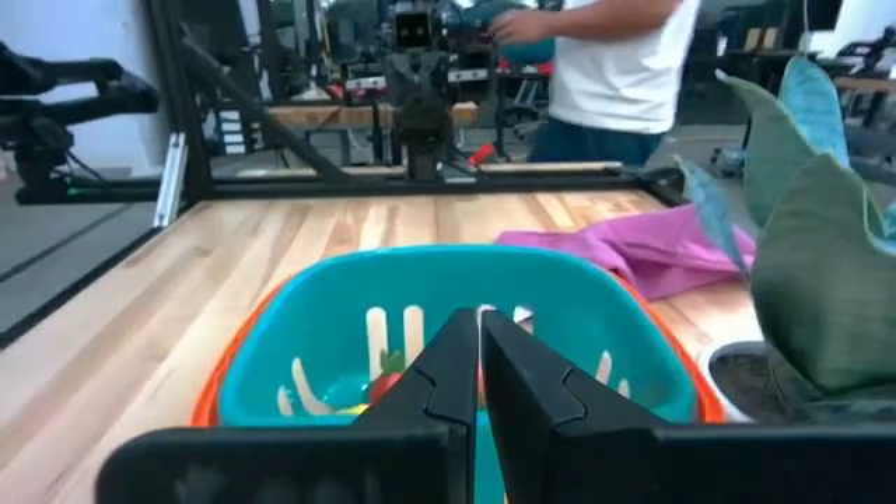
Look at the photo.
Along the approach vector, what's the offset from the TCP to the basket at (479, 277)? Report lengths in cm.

Roughly 19.3 cm ahead of the tips.

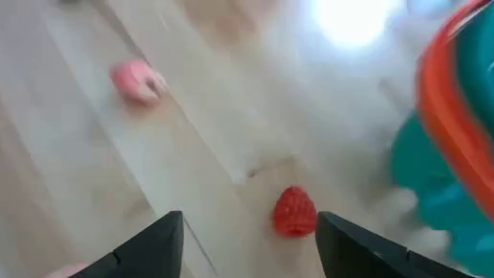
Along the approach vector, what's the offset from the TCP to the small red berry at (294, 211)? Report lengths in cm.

Roughly 5.0 cm ahead of the tips.

